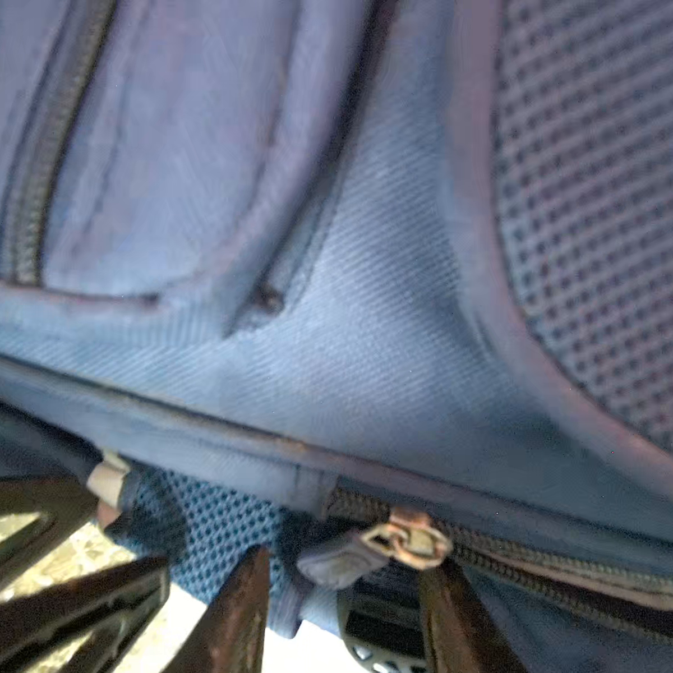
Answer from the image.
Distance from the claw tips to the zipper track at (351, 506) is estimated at 19 millimeters.
